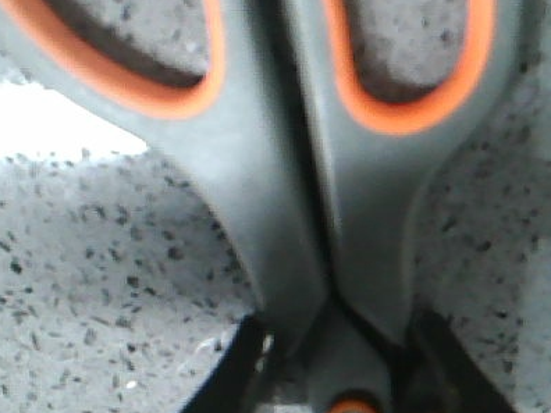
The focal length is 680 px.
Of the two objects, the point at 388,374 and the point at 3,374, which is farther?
the point at 3,374

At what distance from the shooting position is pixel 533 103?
0.11m

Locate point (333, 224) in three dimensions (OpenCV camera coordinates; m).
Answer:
(0.009, 0.003, 0.107)

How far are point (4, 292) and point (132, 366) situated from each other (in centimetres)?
2.6

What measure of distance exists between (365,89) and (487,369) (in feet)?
0.20

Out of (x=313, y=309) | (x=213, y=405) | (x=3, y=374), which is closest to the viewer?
(x=213, y=405)

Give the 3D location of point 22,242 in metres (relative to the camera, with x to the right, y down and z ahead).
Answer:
(-0.044, 0.006, 0.125)

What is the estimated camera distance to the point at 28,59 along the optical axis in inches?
4.06

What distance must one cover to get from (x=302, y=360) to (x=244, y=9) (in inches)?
2.35

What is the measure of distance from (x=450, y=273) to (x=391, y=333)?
0.059 feet

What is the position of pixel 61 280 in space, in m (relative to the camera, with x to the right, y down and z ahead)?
(-0.038, 0.013, 0.127)

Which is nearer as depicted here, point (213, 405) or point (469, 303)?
point (213, 405)

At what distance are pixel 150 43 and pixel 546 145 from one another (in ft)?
0.22

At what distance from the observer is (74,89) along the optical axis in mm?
103

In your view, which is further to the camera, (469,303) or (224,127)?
(469,303)

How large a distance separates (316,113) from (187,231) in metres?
0.04

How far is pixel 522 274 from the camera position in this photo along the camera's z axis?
0.12 metres

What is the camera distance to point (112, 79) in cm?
10.2

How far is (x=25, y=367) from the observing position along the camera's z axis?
13.5 centimetres

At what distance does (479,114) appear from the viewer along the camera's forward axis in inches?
3.97

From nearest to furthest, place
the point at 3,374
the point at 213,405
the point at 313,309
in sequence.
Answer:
1. the point at 213,405
2. the point at 313,309
3. the point at 3,374

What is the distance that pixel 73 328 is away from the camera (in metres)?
0.13

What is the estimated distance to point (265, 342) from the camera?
107 millimetres
